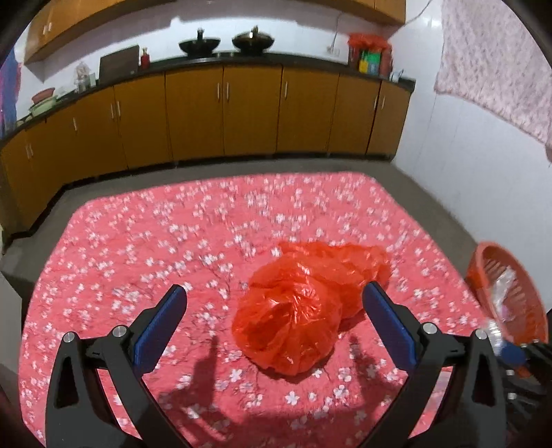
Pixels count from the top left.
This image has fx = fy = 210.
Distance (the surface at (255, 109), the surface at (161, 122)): 63 cm
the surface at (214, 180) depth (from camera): 32 cm
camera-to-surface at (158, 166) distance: 139 cm
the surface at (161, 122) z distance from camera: 114 cm
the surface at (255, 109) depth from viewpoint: 126 cm
